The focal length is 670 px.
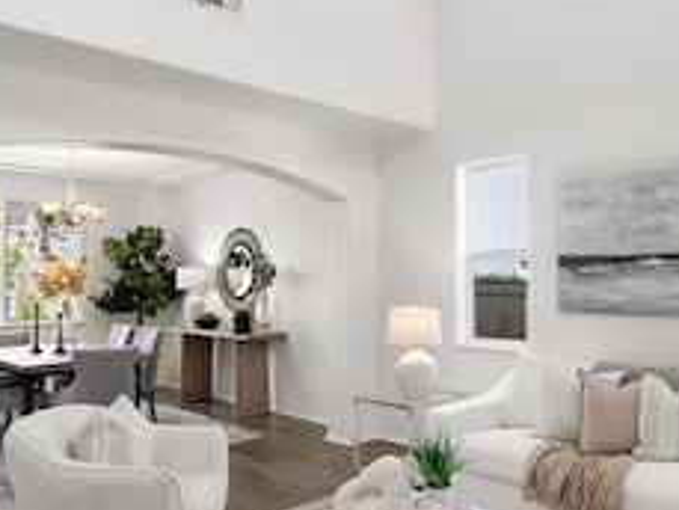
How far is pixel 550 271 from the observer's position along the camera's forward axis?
426cm

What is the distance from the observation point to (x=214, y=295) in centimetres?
787

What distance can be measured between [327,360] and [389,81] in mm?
2488

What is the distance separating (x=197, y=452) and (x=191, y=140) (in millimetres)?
2107

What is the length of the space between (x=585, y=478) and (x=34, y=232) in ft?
23.4

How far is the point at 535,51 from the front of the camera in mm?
4407

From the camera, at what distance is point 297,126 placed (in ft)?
16.9

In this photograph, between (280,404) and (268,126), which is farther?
(280,404)

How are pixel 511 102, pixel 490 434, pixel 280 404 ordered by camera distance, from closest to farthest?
pixel 490 434 → pixel 511 102 → pixel 280 404

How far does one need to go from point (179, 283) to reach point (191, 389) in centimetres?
118

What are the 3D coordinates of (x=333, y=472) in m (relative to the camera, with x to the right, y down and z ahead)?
(0.03, 1.50, 4.65)

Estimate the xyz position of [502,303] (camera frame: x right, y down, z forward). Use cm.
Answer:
(124, 37, 473)

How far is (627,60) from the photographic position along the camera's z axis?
3.87 m

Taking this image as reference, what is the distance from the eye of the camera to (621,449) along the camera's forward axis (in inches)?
120

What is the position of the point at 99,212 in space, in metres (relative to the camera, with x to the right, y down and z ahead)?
(-2.04, -0.36, 6.89)

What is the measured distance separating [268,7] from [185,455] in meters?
2.63

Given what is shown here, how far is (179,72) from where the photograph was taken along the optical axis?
13.3ft

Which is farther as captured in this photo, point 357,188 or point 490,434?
point 357,188

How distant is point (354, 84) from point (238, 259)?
126 inches

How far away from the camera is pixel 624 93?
387cm

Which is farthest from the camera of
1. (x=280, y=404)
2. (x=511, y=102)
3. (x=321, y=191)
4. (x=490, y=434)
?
(x=280, y=404)

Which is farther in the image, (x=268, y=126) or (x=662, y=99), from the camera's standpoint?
(x=268, y=126)

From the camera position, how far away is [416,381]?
15.3 ft
